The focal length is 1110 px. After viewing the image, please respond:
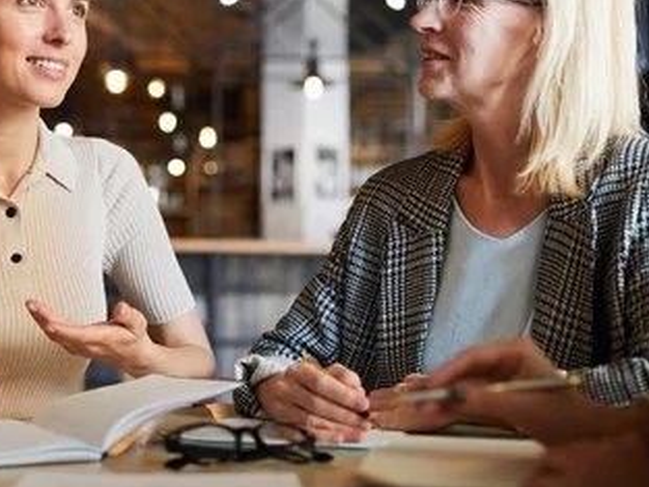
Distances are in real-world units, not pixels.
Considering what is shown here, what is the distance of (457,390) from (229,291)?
5785mm

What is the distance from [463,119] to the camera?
2.05 m

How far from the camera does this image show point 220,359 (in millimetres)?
6766

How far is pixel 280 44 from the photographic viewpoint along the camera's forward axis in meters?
9.38

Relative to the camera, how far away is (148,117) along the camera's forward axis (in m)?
12.4

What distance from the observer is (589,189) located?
173 centimetres

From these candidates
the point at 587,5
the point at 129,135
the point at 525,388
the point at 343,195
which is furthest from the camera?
the point at 129,135

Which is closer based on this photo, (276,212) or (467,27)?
(467,27)

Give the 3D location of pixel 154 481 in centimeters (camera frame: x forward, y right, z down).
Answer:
(103, -16, 22)

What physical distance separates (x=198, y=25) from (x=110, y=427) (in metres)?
10.1

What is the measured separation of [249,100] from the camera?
1215cm

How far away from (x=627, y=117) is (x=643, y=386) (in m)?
0.62

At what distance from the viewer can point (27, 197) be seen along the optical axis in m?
1.96

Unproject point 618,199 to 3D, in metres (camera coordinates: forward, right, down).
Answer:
(1.69, 0.44, -0.07)

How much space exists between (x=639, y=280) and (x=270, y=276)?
17.5 feet

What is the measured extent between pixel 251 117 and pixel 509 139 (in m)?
10.4

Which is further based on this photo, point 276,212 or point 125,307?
point 276,212

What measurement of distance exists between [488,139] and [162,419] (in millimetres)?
752

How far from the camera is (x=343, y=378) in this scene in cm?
140

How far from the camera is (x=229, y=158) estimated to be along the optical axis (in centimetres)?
1225

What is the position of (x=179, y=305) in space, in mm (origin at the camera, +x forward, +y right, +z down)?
(2172, -283, 121)

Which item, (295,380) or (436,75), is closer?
(295,380)

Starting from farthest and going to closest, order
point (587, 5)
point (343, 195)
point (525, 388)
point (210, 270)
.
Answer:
point (343, 195) > point (210, 270) > point (587, 5) > point (525, 388)
